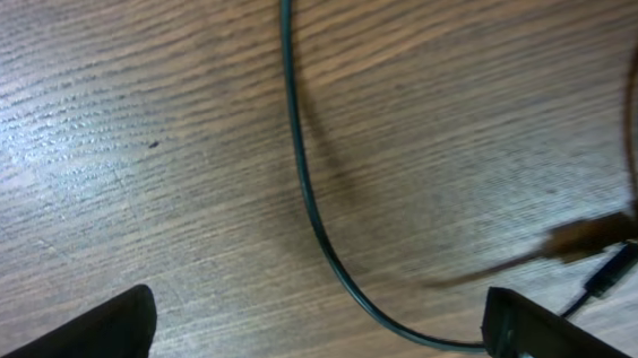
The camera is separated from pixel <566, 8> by 4.6 inches.
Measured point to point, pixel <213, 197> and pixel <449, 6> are 4.0 inches apart.
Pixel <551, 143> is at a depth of 5.1 inches.
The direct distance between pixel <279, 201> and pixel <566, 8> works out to 4.6 inches.
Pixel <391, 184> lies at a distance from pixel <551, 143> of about 2.3 inches.
